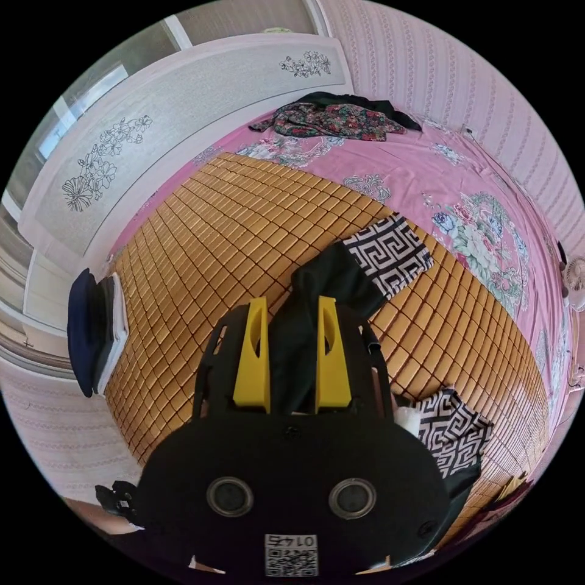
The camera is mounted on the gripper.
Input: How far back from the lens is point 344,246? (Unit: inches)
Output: 12.1 inches.
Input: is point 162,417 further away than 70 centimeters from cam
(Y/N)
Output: N.
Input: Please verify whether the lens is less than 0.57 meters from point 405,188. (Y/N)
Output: Y.
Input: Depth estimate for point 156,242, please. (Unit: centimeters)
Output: 44.1 centimeters.
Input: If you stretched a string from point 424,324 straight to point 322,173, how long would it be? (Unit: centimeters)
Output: 44.5 centimeters.
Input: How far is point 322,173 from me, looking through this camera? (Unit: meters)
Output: 0.395 meters.
